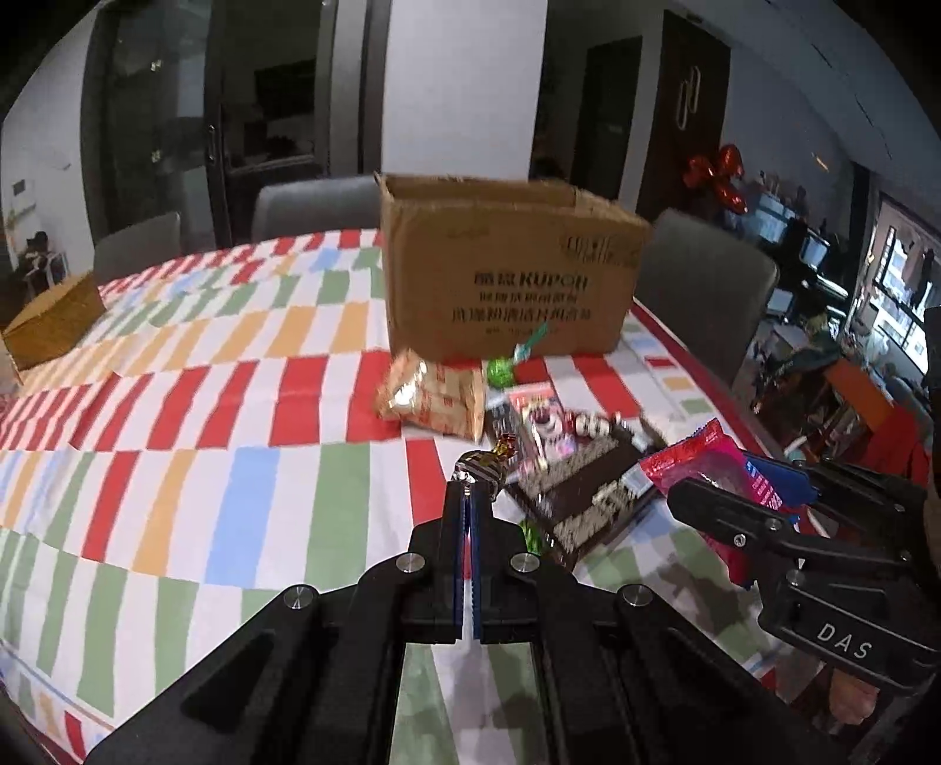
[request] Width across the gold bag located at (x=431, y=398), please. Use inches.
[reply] roughly 2 in
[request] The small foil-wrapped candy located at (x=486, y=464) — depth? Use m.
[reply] roughly 0.15 m
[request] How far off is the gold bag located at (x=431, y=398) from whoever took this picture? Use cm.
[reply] roughly 26 cm
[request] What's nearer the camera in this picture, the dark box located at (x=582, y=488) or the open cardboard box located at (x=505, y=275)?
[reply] the dark box
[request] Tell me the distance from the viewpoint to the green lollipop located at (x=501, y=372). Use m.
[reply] roughly 0.30 m
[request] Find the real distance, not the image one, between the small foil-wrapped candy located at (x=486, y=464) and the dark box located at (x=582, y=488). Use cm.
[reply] roughly 8 cm
